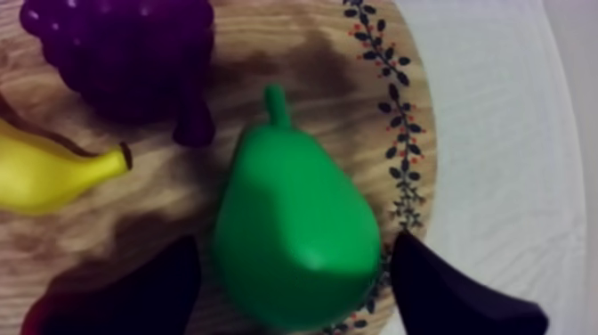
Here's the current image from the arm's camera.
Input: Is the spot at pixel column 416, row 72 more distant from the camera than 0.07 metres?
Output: Yep.
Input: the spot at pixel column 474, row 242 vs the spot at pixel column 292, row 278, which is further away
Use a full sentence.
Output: Of the pair the spot at pixel column 474, row 242 and the spot at pixel column 292, row 278, the one farther out is the spot at pixel column 474, row 242.
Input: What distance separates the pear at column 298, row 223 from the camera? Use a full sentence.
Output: Looking through the camera, the pear at column 298, row 223 is about 0.104 metres away.
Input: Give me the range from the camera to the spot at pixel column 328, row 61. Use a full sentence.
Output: From the viewpoint of this photo, the spot at pixel column 328, row 61 is 0.160 metres away.
